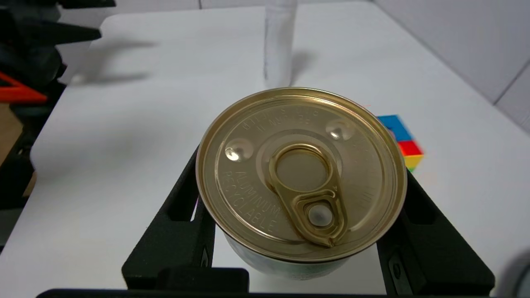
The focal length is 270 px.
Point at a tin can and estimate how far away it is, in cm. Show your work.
Location: (300, 171)
Endpoints: (248, 96), (353, 254)
Size in the image = sqrt((353 - 248)**2 + (254 - 96)**2) = 190 px
Real size ~ 6.9 cm
Distance = focal length * real size / size in the image = 270 * 6.9 / 190 = 9.8 cm
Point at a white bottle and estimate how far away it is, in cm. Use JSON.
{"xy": [278, 78], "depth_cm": 37.2}
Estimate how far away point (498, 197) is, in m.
0.29
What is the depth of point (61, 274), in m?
0.22
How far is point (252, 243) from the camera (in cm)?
8.1
